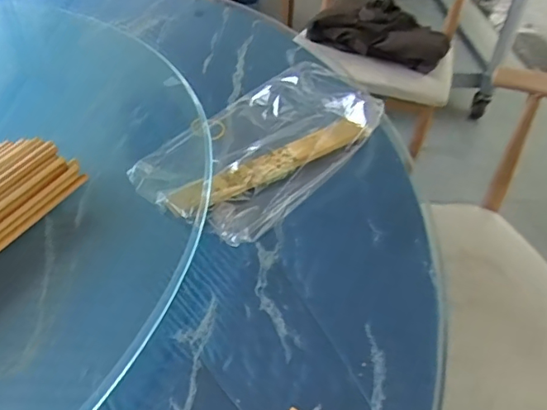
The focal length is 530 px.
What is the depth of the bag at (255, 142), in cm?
60.7
